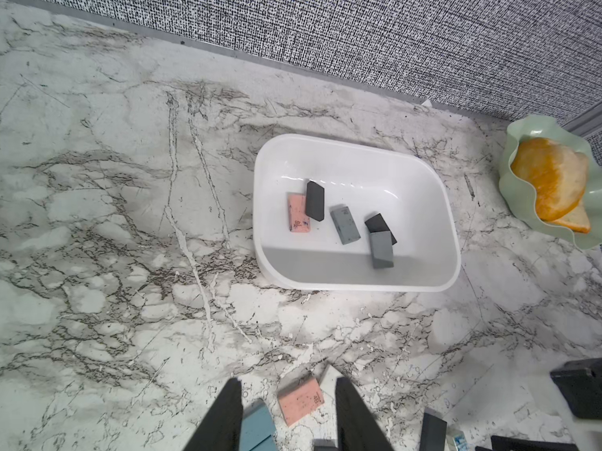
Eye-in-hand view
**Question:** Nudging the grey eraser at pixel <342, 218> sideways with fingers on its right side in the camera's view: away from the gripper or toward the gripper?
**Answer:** toward the gripper

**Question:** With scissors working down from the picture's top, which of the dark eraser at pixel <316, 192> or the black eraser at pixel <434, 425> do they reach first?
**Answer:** the dark eraser

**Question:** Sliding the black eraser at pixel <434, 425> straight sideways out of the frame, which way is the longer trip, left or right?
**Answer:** left

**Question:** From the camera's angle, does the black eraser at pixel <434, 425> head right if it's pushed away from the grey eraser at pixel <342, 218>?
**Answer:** yes

